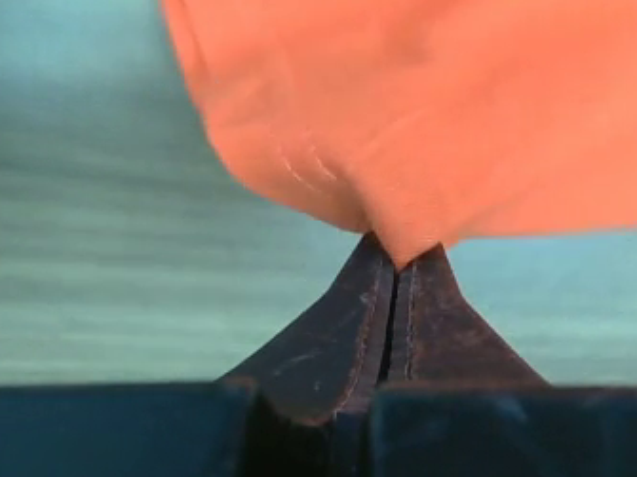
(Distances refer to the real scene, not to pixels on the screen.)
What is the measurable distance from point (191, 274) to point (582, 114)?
121mm

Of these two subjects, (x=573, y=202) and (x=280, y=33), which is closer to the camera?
(x=280, y=33)

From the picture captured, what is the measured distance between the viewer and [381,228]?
14.3 cm

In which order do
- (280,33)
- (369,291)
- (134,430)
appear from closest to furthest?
(134,430) → (369,291) → (280,33)

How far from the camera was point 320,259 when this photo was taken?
0.727ft

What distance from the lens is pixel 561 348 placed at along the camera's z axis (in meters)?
0.246

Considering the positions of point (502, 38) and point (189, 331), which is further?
point (189, 331)

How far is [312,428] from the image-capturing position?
1.74 inches

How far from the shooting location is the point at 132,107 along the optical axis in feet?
0.648

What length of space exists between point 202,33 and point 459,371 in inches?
5.19

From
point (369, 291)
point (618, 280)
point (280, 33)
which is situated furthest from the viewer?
point (618, 280)

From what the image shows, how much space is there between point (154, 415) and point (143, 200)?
177 millimetres

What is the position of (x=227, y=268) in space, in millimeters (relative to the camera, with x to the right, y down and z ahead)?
(-25, 8, 219)

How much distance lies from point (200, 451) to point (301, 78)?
0.167m

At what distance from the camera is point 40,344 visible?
22.1 centimetres

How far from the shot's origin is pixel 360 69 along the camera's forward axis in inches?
7.68

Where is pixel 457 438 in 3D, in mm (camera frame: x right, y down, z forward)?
(6, 9, 33)

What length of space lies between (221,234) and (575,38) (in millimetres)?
113

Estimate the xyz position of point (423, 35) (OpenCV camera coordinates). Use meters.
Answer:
(0.028, -0.054, 0.192)

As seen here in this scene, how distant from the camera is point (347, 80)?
0.196 meters

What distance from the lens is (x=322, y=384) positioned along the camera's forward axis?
0.079 m

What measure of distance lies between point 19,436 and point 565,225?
0.686 feet

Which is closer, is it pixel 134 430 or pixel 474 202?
pixel 134 430
